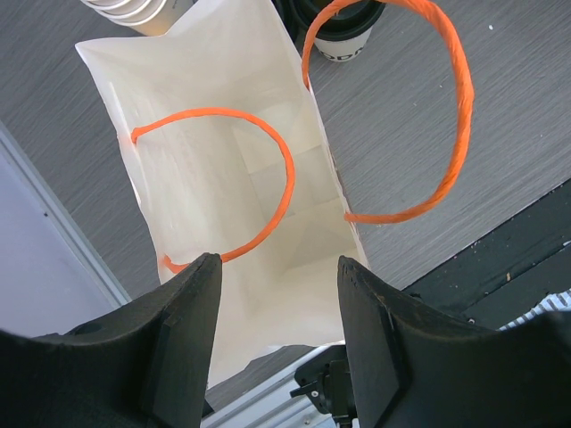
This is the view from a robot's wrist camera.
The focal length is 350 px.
**Question:** Find the real distance, not the image one, between the spot at pixel (464, 262) and the spot at pixel (425, 149). Round it.
**Answer:** approx 15cm

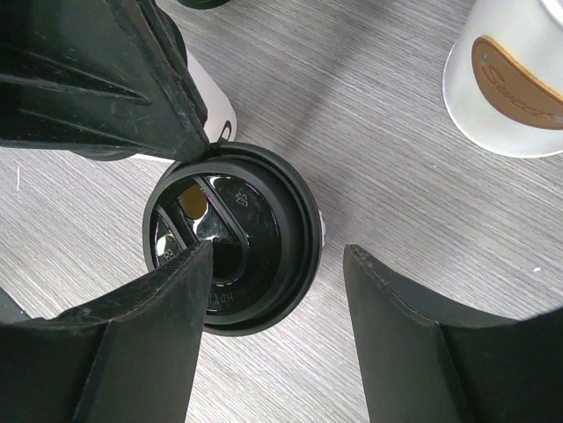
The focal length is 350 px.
**Question:** Find the real distance, not the image one, between the spot at pixel (144, 391) and the spot at pixel (493, 25). Round it.
**Answer:** approx 18cm

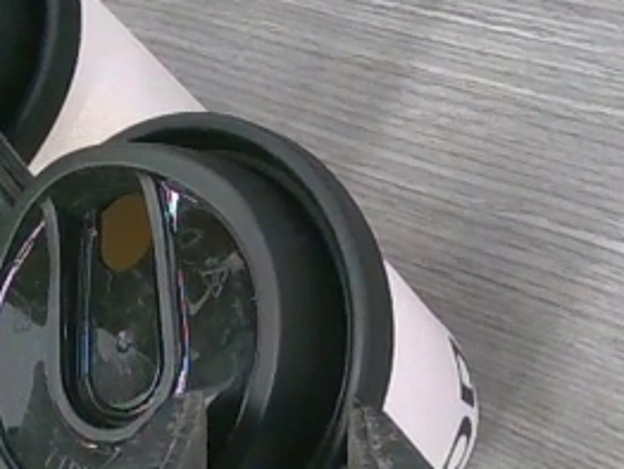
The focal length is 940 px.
**Question:** Find the real distance, not the image one, between the spot at pixel (565, 322) and the spot at pixel (84, 103). Round it.
**Answer:** approx 14cm

